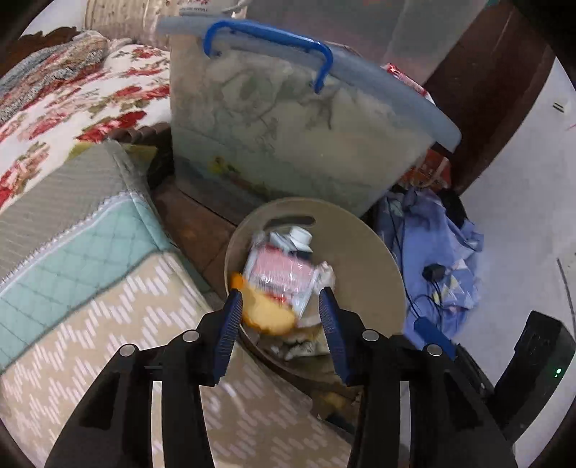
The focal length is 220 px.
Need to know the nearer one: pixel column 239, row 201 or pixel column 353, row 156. Pixel column 353, row 156.
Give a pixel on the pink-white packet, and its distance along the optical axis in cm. column 279, row 274, 24.3 cm
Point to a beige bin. column 360, row 252
